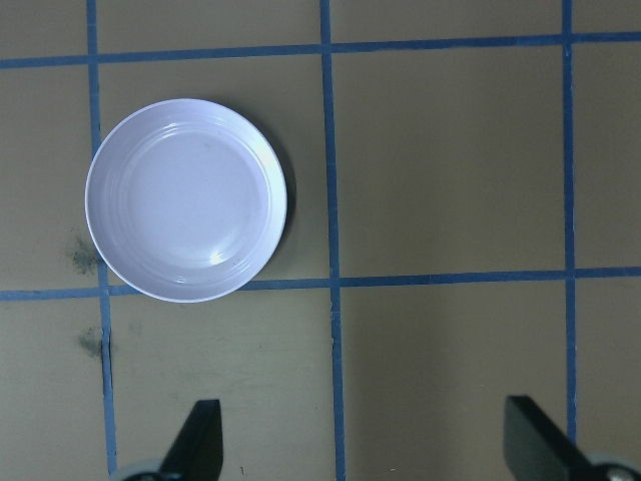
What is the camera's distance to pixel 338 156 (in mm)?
472

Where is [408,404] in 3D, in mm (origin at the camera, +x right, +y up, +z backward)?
(85, -172, -478)

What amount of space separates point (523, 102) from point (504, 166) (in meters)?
0.07

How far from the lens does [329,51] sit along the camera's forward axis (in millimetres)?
470

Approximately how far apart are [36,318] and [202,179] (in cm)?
22.8

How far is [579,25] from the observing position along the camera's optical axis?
1.522 ft

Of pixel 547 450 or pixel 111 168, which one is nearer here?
pixel 547 450

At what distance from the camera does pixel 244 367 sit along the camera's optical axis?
48.0 centimetres

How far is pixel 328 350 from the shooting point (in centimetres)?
47.8

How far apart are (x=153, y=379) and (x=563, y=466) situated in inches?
17.79

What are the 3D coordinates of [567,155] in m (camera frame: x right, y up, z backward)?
(0.244, 0.083, -0.468)

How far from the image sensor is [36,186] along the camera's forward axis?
479 mm

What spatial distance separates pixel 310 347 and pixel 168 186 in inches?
8.66

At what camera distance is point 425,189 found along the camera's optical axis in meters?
0.47

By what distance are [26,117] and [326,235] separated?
334mm

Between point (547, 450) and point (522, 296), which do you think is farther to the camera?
point (522, 296)

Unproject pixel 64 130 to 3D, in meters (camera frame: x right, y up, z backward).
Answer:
(-0.270, 0.110, -0.477)

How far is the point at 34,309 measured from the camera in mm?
483

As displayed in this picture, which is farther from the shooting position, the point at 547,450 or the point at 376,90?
the point at 376,90

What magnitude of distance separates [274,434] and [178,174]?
28.6 cm

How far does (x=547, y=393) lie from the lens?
1.559 feet
